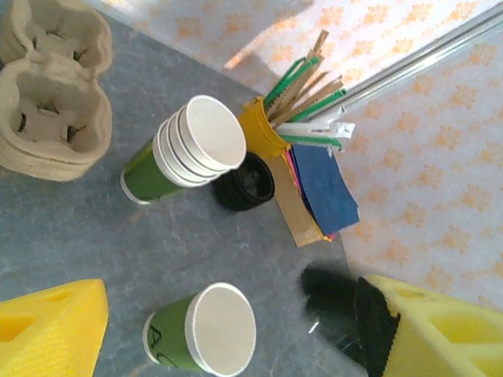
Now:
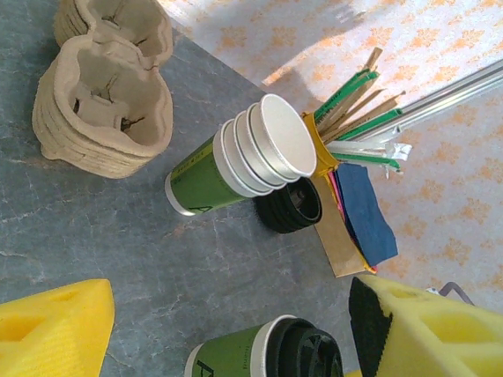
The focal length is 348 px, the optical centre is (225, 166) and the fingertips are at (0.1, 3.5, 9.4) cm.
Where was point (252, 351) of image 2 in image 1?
[186, 316]
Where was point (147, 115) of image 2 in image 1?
[88, 124]
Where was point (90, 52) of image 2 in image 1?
[29, 73]
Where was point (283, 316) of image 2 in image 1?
[216, 285]
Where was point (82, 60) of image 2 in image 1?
[22, 82]
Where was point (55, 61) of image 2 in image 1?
out of view
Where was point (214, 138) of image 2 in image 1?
[154, 138]
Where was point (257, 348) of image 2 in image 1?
[190, 312]
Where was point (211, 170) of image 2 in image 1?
[154, 166]
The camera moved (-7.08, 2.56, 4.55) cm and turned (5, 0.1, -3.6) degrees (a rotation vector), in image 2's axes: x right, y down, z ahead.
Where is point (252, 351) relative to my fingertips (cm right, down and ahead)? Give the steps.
Same point in image 1: (186, 316)
Lens distortion: small
Corrected for the turn = (186, 316) rotated by (-5, -0.1, 3.6) degrees = (173, 351)
Disparity in x = 173 − 252 = -79 px
Pixels from centre = 173 − 225 = -52 px
Depth = (focal length × move right − pixels from centre × move ahead) ÷ disparity = (348 × (-7.08) − (-52) × 4.55) ÷ (-79) = (-2463.84 − (-236.6)) ÷ (-79) = -2227.24 ÷ (-79) = 28.2 cm
Right of the camera ≈ 2.2 cm
Down from the camera ≈ 15.2 cm
From the fingertips = (right, down, depth) − fingertips = (2.2, 15.2, 28.2) − (0.1, 3.5, 9.4) = (2.1, 11.7, 18.8) cm
Between the fingers? no
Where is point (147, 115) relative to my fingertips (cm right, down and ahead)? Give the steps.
Same point in image 1: (88, 124)
Lens distortion: small
Corrected for the turn = (88, 124) rotated by (-5, -0.1, 3.6) degrees = (90, 146)
Disparity in x = 90 − 147 = -57 px
Pixels from centre = 90 − 225 = -135 px
Depth = (focal length × move right − pixels from centre × move ahead) ÷ disparity = (348 × (-7.08) − (-135) × 4.55) ÷ (-57) = (-2463.84 − (-614.25)) ÷ (-57) = -1849.59 ÷ (-57) = 32.4 cm
Right of the camera = (x − centre x) × depth ÷ focal length = (147 − 225) × 32.4 ÷ 348 = -7.3 cm
Down from the camera = (y − centre y) × depth ÷ focal length = (115 − 166) × 32.4 ÷ 348 = -4.7 cm
From the fingertips = (right, down, depth) − fingertips = (-7.3, -4.7, 32.4) − (0.1, 3.5, 9.4) = (-7.4, -8.2, 23.0) cm
Between the fingers? no
